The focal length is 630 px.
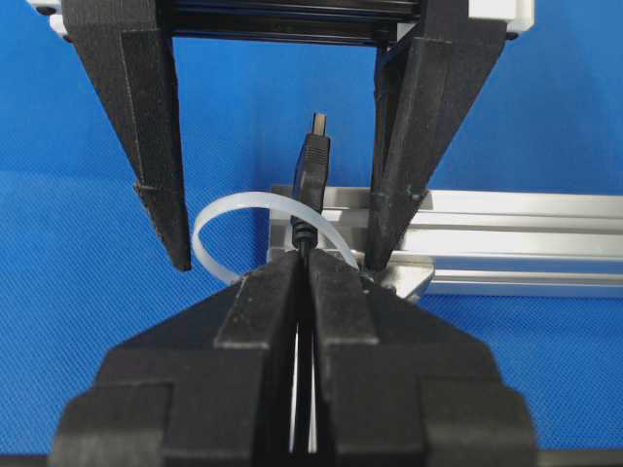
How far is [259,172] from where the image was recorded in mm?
263

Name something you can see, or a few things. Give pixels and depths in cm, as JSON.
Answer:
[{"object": "plug", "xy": [313, 168], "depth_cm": 17.1}]

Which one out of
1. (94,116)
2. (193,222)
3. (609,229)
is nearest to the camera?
(609,229)

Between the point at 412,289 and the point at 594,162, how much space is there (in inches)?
4.85

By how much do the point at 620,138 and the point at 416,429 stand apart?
256mm

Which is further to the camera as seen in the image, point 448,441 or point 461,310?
point 461,310

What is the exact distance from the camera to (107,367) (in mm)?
85

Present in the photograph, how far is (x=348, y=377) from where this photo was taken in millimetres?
83

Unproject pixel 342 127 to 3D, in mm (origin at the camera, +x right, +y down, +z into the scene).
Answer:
(15, -51, 280)

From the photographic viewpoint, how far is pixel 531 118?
11.41 inches

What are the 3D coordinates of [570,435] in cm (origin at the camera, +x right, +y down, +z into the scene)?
(8.6, 6.3, 20.7)

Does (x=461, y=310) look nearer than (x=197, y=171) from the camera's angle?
Yes

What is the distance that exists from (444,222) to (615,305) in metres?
0.08

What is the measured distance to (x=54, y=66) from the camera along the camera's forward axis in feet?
0.96

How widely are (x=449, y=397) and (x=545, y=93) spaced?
0.26m

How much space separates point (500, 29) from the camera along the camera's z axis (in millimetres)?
140

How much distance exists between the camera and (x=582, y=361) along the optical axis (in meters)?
0.22

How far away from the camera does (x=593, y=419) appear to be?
0.21m
